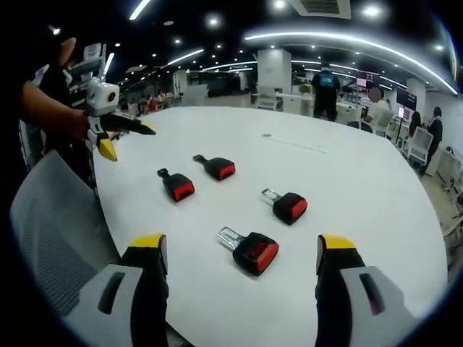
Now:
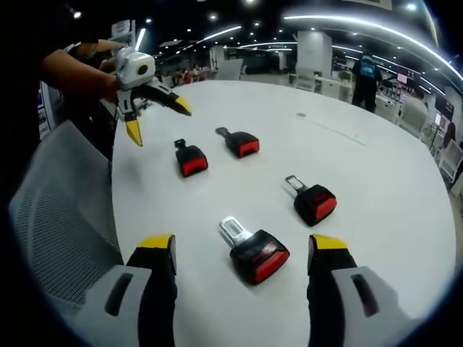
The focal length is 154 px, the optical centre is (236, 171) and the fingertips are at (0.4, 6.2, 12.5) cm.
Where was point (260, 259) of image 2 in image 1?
[258, 252]
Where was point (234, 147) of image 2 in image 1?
[214, 172]
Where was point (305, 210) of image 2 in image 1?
[283, 213]
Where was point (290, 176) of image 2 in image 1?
[265, 189]
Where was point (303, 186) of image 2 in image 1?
[277, 196]
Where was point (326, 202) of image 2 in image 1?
[299, 204]
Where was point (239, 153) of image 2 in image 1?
[219, 176]
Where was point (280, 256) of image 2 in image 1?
[272, 247]
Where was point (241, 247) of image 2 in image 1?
[240, 247]
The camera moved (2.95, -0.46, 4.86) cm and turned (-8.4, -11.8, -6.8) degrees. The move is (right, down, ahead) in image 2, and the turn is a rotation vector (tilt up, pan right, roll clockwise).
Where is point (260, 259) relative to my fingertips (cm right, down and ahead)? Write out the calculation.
Same point in image 1: (258, 252)
Lens distortion: large, but it has little effect on this depth
Corrected for the turn = (258, 252) rotated by (8.4, 11.8, 6.8) degrees = (281, 232)
Parallax in y = 232 - 259 = -27 px
Pixels from centre = 232 - 171 = 61 px
Depth = (focal length × move down - pixels from centre × move ahead) / parallax = (154 × (-0.46) - 61 × 4.86) / (-27) = (-70.84 - 296.46) / (-27) = -367.3 / (-27) = 13.6 cm
Right of the camera ≈ 2.5 cm
Down from the camera ≈ 8.9 cm
From the fingertips = (right, down, depth) - fingertips = (2.5, 8.9, 13.6) - (0.4, 6.2, 12.5) = (2.1, 2.7, 1.1) cm
Would the fingertips close on that exact spot? no
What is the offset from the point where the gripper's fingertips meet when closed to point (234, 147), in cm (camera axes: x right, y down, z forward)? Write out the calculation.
Same point in image 1: (214, 172)
Lens distortion: small
Corrected for the turn = (214, 172) rotated by (8.4, 11.8, 6.8) degrees = (247, 149)
Parallax in x = 247 - 234 = 13 px
Pixels from centre = 247 - 236 = 11 px
Depth = (focal length × move right - pixels from centre × move ahead) / parallax = (154 × 2.95 - 11 × 4.86) / 13 = (454.3 - 53.46) / 13 = 400.84 / 13 = 30.8 cm
Right of the camera = (x - centre x) × depth / focal length = (234 - 236) × 30.8 / 154 = -0.4 cm
Down from the camera = (y - centre y) × depth / focal length = (147 - 171) × 30.8 / 154 = -4.8 cm
From the fingertips = (right, down, depth) - fingertips = (-0.4, -4.8, 30.8) - (0.4, 6.2, 12.5) = (-0.8, -11.0, 18.3) cm
Would the fingertips close on that exact spot? no
